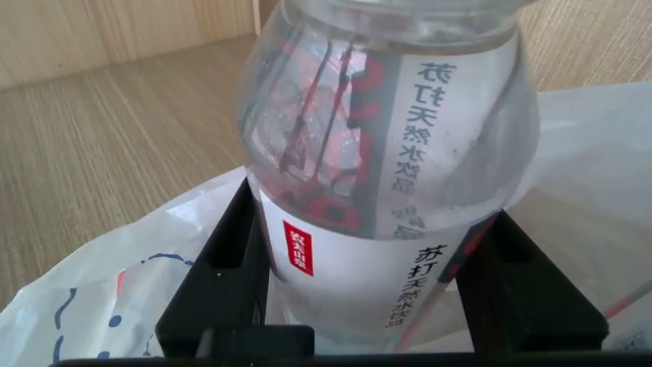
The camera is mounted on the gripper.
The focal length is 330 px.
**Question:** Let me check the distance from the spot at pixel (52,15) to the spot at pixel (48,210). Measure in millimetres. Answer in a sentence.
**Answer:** A straight line from the spot at pixel (52,15) to the spot at pixel (48,210) would be 216 millimetres long.

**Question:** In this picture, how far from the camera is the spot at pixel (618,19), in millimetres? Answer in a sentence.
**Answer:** Measured from the camera, the spot at pixel (618,19) is 244 millimetres away.

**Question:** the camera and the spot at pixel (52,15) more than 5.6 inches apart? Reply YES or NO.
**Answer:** YES

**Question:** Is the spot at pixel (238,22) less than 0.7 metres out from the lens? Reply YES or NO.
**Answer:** YES

